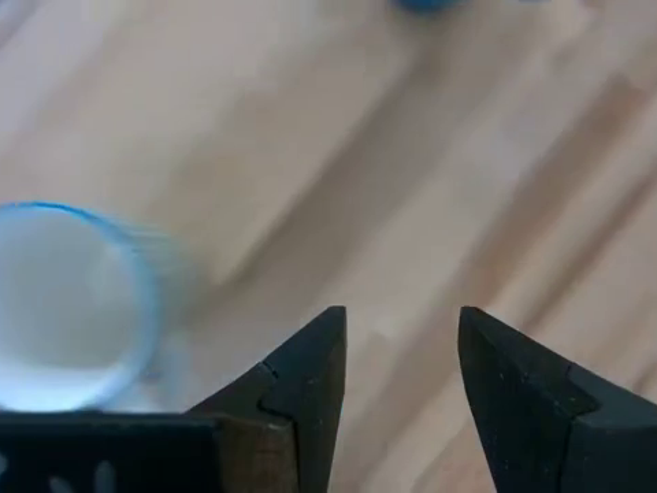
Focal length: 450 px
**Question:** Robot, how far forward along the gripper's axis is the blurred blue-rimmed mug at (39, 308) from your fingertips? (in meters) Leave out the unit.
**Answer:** 0.054

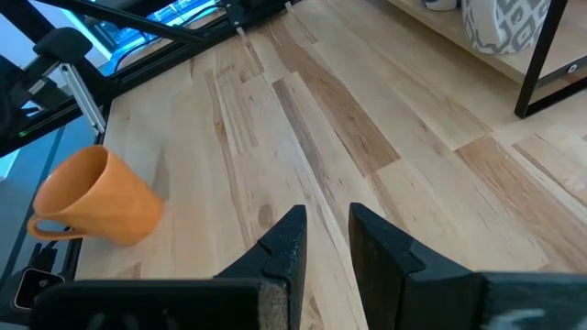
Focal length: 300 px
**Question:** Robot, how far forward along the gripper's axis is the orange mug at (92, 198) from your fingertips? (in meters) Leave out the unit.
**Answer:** 0.160

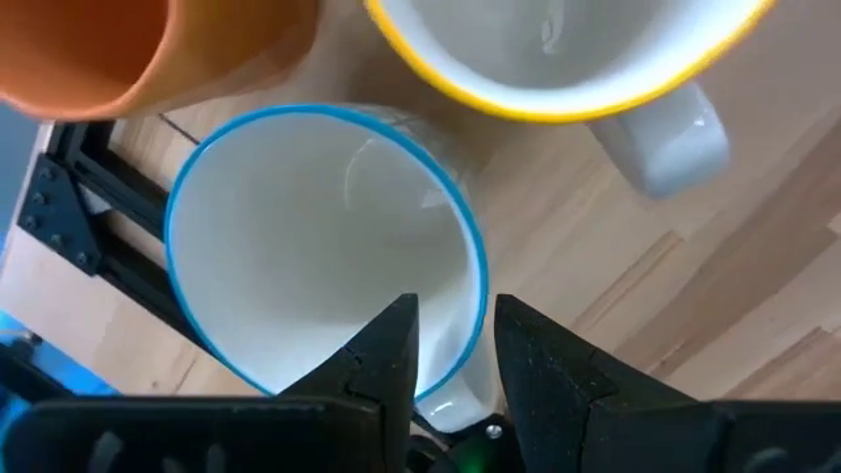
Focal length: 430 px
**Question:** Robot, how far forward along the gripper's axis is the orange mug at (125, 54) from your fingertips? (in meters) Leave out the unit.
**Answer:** 0.079

